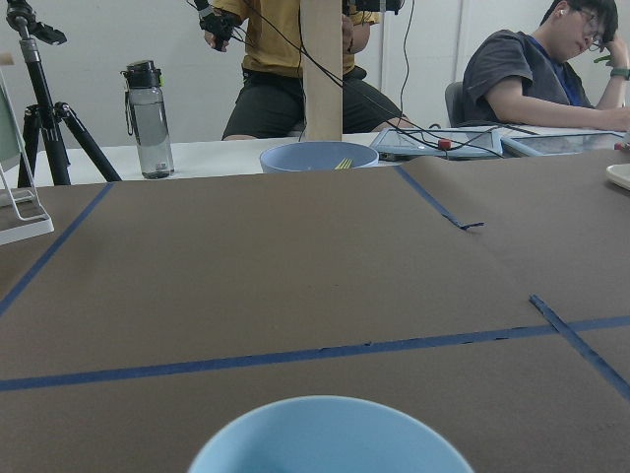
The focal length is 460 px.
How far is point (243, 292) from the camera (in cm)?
36.5
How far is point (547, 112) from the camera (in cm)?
134.7
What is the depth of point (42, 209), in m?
0.51
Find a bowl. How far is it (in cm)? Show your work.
Location: (305, 155)
Opposite edges: (260, 158), (377, 152)
Apparent span = √((377 - 260)² + (158 - 152)²) = 117 px
Actual span ≈ 19.7 cm
Depth = focal length · actual span / apparent span = 460 · 19.7 / 117 = 77.5 cm
